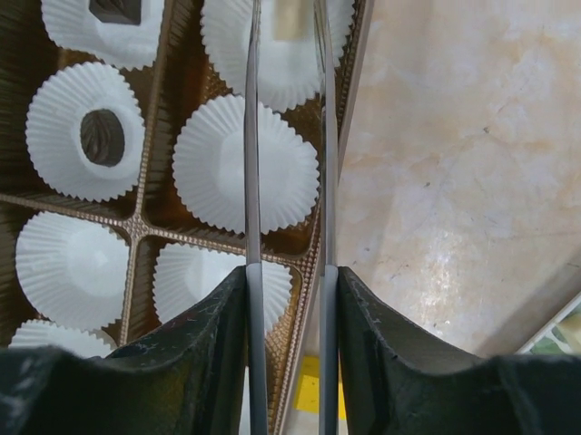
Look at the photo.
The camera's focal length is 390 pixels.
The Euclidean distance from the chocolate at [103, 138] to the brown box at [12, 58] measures 6.1 centimetres.
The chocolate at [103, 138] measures 2.5 centimetres across.
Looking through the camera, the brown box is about 21.8 centimetres away.
